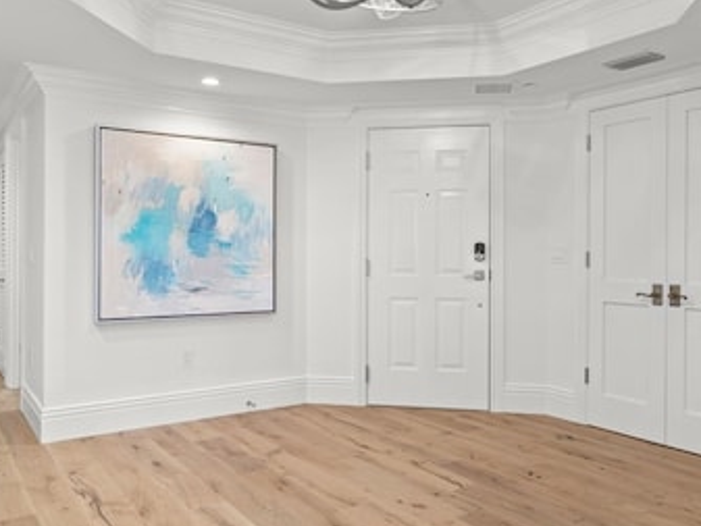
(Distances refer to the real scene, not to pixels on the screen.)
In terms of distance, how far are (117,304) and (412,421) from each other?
6.92 feet

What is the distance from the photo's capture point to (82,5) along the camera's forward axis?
9.54ft

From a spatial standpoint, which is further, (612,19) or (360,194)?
(360,194)

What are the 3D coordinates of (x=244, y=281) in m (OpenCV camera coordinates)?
(-0.75, 0.13, 4.68)

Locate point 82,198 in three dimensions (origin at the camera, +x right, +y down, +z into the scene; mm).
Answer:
(-1676, -406, 4118)

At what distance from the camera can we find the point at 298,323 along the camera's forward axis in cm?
502

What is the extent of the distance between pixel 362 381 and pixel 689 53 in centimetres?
307

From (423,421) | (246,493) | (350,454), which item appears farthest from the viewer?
(423,421)

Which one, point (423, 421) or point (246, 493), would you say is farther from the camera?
point (423, 421)

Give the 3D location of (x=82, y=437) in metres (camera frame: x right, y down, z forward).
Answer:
(-1.64, 1.07, 4.05)

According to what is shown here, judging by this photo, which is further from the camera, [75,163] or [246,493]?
[75,163]

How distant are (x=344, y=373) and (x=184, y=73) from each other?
2.44m

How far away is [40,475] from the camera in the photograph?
3.43m

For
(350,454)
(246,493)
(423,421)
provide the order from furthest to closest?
1. (423,421)
2. (350,454)
3. (246,493)

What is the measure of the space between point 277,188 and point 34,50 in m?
1.85

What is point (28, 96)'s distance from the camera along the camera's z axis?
4355 mm

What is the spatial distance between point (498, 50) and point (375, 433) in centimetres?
252

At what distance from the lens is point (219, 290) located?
457cm

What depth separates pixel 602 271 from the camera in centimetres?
434

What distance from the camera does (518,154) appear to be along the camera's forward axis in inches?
186

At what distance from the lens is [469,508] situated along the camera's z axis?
2975 mm

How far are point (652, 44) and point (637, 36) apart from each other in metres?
0.20

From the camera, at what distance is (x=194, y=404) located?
177 inches
